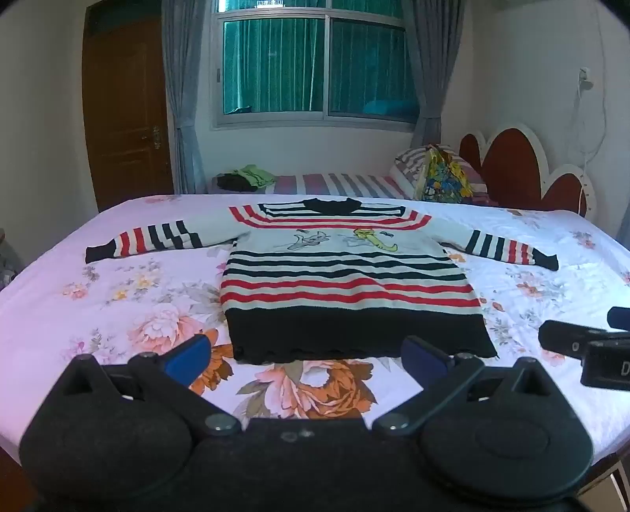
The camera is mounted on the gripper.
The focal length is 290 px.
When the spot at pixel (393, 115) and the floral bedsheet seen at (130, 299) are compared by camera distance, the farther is the spot at pixel (393, 115).
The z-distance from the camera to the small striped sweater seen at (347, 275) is 0.5 metres.
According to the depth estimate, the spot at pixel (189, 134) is 1.8 metres from the camera.
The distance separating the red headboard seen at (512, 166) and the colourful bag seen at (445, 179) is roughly 0.5 metres.
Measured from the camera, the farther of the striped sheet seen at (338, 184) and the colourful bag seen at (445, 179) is the striped sheet.
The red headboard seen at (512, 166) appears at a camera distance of 1.4 metres.
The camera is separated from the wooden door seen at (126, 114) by 1.7 metres.
